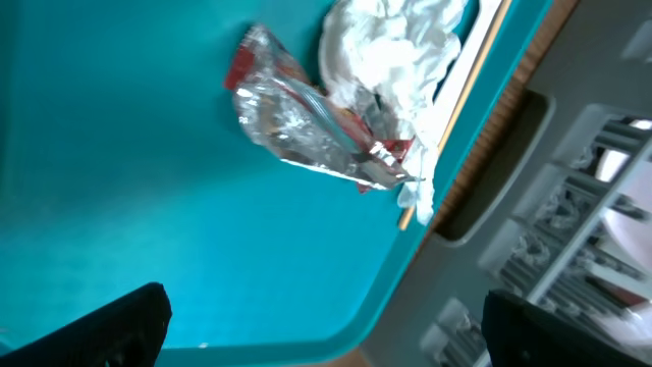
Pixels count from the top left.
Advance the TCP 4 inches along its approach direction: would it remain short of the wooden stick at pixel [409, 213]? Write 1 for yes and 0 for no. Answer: 1
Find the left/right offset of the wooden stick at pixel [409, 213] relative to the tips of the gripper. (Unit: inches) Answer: right 2.7 inches
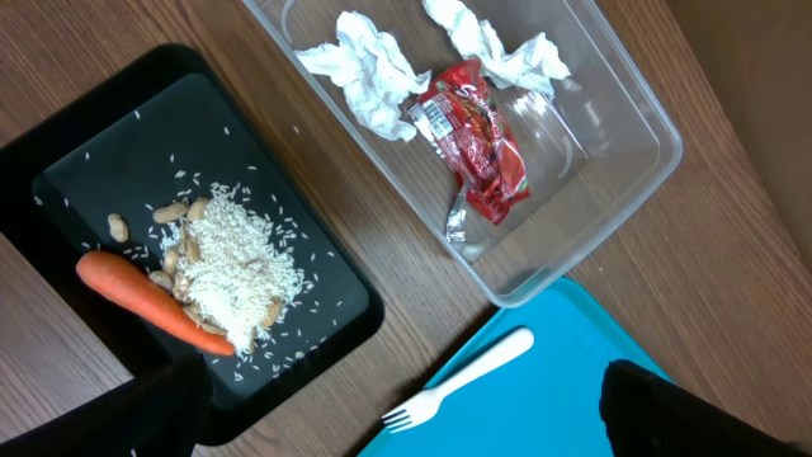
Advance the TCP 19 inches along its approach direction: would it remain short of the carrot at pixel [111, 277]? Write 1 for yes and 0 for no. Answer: 0
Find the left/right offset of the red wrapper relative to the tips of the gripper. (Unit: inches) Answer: right 1.7 inches
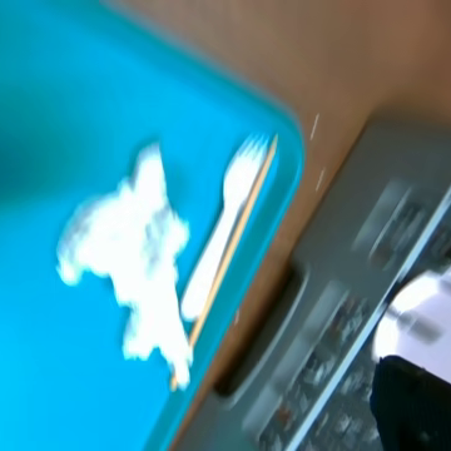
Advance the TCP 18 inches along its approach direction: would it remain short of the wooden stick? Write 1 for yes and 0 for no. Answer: 0
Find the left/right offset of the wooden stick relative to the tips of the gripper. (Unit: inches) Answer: right 3.1 inches
